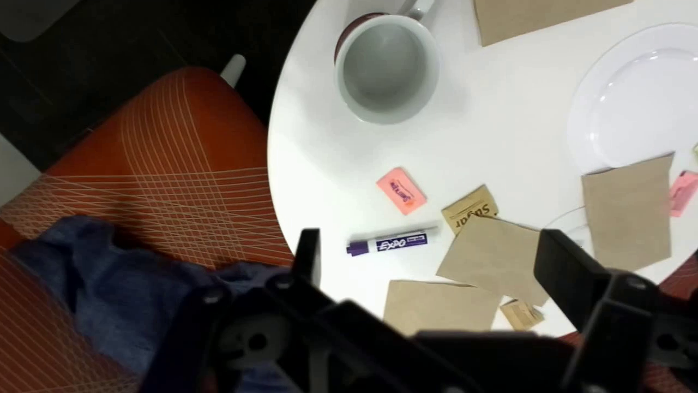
**Question:** Work out whether the spot at pixel column 19, row 166 or the spot at pixel column 68, row 328 is the more distant one.
**Answer:** spot at pixel column 19, row 166

**Question:** Of the two, the spot at pixel column 572, row 362 and the spot at pixel column 121, row 309, which is closest to the camera?
**Answer:** spot at pixel column 572, row 362

**Question:** Where along the depth axis is the spot at pixel column 523, row 290, counting from the camera in inches? Just the number.
**Answer:** 22.6

**Question:** Which is farther from the spot the photo was taken from, the spot at pixel column 175, row 67 or the spot at pixel column 237, row 154?
**Answer:** spot at pixel column 175, row 67

